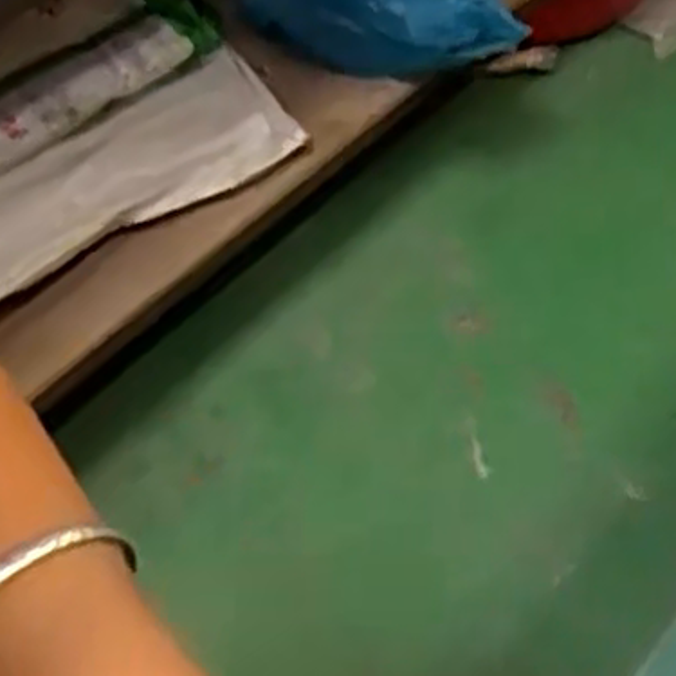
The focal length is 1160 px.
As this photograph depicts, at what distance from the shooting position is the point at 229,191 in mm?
1083

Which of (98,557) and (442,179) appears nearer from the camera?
(98,557)

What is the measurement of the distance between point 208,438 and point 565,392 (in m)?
0.373

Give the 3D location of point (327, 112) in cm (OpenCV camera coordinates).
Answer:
(-1.1, -23.2, 118.0)

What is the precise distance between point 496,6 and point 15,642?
0.918 meters

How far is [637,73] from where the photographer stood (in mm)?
1347

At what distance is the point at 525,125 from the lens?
133.7 centimetres

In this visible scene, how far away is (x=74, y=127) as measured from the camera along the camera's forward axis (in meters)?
1.054

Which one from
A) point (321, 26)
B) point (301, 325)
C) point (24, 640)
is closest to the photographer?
point (24, 640)

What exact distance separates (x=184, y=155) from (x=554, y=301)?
0.414m

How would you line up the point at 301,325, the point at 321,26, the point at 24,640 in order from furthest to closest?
the point at 301,325, the point at 321,26, the point at 24,640

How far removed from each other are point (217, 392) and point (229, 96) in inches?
13.11

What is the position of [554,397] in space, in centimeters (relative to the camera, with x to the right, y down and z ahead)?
(21.7, 5.8, 116.4)

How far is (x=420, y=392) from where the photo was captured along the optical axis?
47.37 inches

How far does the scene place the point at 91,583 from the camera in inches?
13.25

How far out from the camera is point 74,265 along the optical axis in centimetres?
109.2

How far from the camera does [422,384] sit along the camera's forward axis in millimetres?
1205

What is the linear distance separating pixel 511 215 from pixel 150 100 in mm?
412

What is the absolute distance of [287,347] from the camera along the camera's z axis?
129.1cm

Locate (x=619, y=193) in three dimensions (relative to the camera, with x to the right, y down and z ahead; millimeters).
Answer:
(314, -160, 1263)

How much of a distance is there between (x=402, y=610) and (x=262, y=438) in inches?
8.74

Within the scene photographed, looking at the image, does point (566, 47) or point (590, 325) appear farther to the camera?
point (566, 47)
